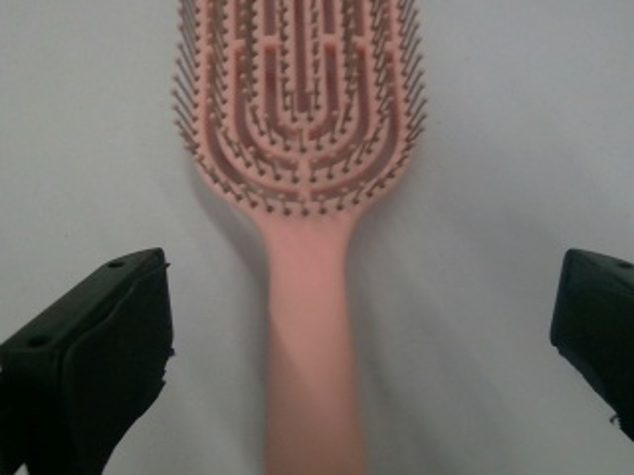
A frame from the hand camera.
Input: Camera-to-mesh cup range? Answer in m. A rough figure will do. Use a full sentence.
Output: I don't see the mesh cup anywhere in the frame.
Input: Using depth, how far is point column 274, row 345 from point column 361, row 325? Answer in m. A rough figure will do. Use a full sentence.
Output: distance from point column 274, row 345 to point column 361, row 325 is roughly 0.03 m
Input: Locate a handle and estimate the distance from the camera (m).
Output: column 317, row 327, 0.11 m
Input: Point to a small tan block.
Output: No small tan block in view, so I can't say.
